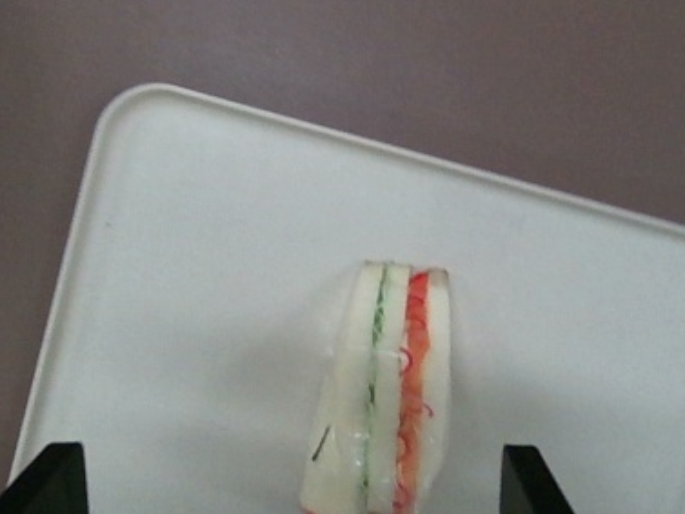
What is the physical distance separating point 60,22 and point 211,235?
0.139 m

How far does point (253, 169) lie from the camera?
0.380m

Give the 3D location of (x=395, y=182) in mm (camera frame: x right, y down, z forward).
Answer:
(29, -41, 382)

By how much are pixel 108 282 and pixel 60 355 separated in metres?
0.048

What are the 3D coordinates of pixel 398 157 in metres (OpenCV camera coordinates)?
(0.031, -0.054, 0.382)

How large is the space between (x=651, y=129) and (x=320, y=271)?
19.9 centimetres

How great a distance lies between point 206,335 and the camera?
0.388m

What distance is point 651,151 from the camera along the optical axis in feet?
1.265

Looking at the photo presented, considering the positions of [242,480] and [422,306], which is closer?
[422,306]

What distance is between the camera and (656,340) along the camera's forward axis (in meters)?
0.393

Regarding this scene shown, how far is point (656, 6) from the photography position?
0.379 metres

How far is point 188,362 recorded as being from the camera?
15.33 inches

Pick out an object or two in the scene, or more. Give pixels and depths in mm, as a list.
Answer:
- tray (204, 257): 384 mm
- sandwich (387, 404): 350 mm

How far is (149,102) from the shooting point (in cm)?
37.6

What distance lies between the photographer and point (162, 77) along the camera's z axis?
377 mm

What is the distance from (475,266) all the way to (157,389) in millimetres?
187
